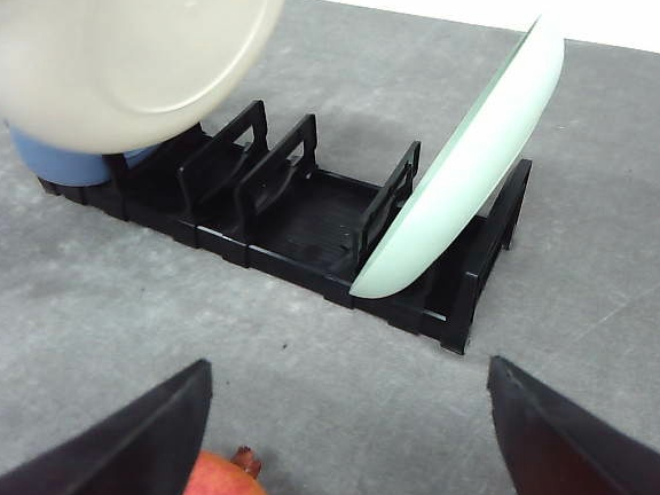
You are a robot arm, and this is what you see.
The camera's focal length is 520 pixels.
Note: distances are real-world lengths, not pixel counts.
From pixel [446, 380] to pixel [636, 315] it is 14.3 centimetres.
From the pomegranate near [220, 494] to pixel [256, 342] it is 13.8 centimetres.
From pixel [463, 218] to pixel [460, 291] it is 6.8 centimetres.
From pixel [499, 476] to pixel [574, 370] it is 8.8 centimetres.
The pomegranate near [220, 494] appears at a camera distance of 22.4 centimetres.
The distance between the lens and pixel [574, 370] is 32.3 centimetres.
From the camera's viewpoint, the closer of pixel [463, 218] and pixel [636, 315] is pixel [463, 218].
